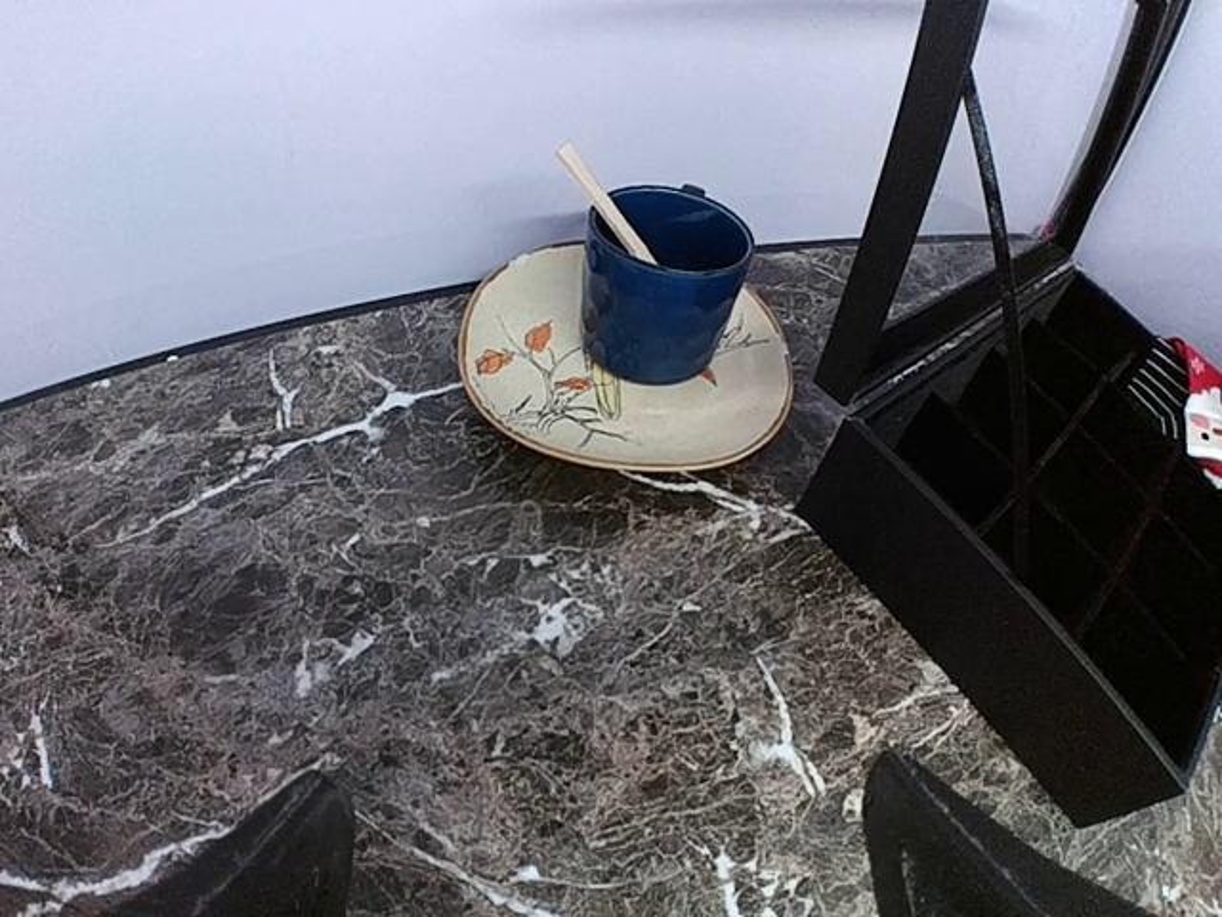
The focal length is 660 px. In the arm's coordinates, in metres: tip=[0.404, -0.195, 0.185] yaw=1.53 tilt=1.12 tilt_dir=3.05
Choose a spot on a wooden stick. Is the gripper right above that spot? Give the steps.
Wooden stick: pixel (600, 195)
Where the gripper would land: (557, 876)
Error right in the image ~ 0.009 m
Error up in the image ~ 0.304 m
Image right, in the arm's axes = (cos(yaw), sin(yaw)) = (cos(1.53), sin(1.53)) = (0.041, 0.999)
Image up, in the arm's axes = (-sin(yaw), cos(yaw)) = (-0.999, 0.041)
Move = error right * image right + error up * image up = 0.009 * (0.041, 0.999) + 0.304 * (-0.999, 0.041) = (-0.303, 0.021) m
Goal = tip + move = (0.404, -0.195) + (-0.303, 0.021) = (0.101, -0.174) m
Length of the move = sqrt((-0.303)**2 + 0.021**2) = 0.304 m
Lined up (within 0.02 m)? 0.304 >= 0.02, so no
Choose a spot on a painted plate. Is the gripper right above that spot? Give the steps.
Painted plate: pixel (554, 392)
Where the gripper would land: (557, 876)
Error right in the image ~ -0.008 m
Error up in the image ~ 0.247 m
Image right, in the arm's axes = (cos(yaw), sin(yaw)) = (cos(1.53), sin(1.53)) = (0.041, 0.999)
Image up, in the arm's axes = (-sin(yaw), cos(yaw)) = (-0.999, 0.041)
Move = error right * image right + error up * image up = -0.008 * (0.041, 0.999) + 0.247 * (-0.999, 0.041) = (-0.247, 0.002) m
Goal = tip + move = (0.404, -0.195) + (-0.247, 0.002) = (0.157, -0.193) m
Length of the move = sqrt((-0.247)**2 + 0.002**2) = 0.247 m
Lined up (within 0.02 m)? 0.247 >= 0.02, so no
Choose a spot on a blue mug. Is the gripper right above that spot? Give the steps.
Blue mug: pixel (661, 285)
Where the gripper would land: (557, 876)
Error right in the image ~ 0.040 m
Error up in the image ~ 0.247 m
Image right, in the arm's axes = (cos(yaw), sin(yaw)) = (cos(1.53), sin(1.53)) = (0.041, 0.999)
Image up, in the arm's axes = (-sin(yaw), cos(yaw)) = (-0.999, 0.041)
Move = error right * image right + error up * image up = 0.040 * (0.041, 0.999) + 0.247 * (-0.999, 0.041) = (-0.245, 0.050) m
Goal = tip + move = (0.404, -0.195) + (-0.245, 0.050) = (0.159, -0.145) m
Length of the move = sqrt((-0.245)**2 + 0.050**2) = 0.250 m
Lined up (within 0.02 m)? 0.250 >= 0.02, so no
